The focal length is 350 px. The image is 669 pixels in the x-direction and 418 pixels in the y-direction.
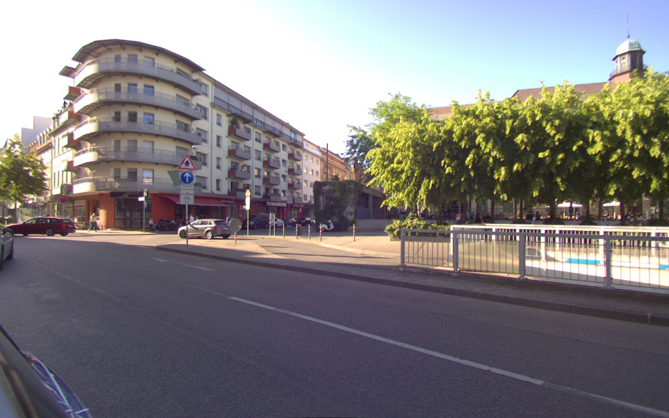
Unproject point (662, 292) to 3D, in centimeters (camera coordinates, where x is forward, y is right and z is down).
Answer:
(844, 808, 199)

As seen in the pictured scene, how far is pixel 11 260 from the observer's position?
1098 centimetres

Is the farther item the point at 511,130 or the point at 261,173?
the point at 261,173

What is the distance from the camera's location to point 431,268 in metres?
10.3

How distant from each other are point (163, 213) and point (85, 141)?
12005 mm

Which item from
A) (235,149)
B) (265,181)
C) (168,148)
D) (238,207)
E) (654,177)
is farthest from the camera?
(265,181)

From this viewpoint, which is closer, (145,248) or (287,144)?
(145,248)

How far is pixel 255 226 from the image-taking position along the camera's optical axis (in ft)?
148

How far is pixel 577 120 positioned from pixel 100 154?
37.9 m

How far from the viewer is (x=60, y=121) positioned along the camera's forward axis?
4827 centimetres

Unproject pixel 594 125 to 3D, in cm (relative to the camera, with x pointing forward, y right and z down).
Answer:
(1546, 1178, -354)

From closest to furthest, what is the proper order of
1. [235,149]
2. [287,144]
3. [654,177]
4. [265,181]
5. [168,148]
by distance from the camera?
[654,177]
[168,148]
[235,149]
[265,181]
[287,144]

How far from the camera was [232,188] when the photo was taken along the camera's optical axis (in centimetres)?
5235

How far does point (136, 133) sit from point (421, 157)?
97.0 ft

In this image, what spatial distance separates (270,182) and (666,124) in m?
48.1

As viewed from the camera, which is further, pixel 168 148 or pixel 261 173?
pixel 261 173

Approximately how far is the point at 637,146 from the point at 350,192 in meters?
23.1

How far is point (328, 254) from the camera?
44.4 ft

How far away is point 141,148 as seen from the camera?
1383 inches

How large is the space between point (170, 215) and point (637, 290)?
125 feet

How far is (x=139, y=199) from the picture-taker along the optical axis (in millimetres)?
35683

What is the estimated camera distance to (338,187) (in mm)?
35090

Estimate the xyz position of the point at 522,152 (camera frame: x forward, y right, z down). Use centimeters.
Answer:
(1658, 920, -257)
